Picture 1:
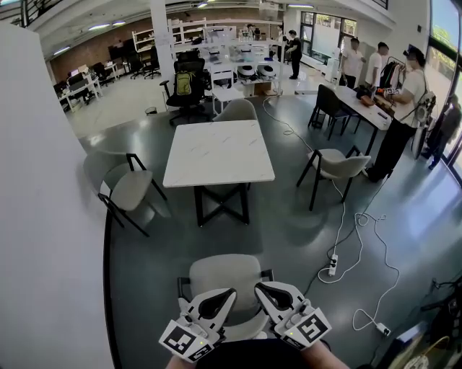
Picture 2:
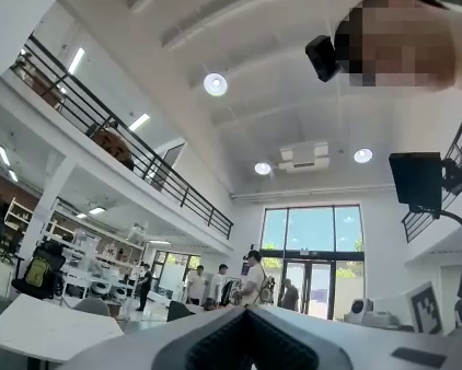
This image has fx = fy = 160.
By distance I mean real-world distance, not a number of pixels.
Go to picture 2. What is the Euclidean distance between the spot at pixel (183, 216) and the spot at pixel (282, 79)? 14.4 ft
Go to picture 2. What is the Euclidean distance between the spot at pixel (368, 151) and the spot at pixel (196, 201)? 16.9 ft
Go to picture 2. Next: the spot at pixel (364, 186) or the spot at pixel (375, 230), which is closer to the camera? the spot at pixel (375, 230)
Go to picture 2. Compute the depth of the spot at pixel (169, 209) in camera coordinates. 12.6 ft
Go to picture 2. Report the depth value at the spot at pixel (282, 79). 13.0 ft
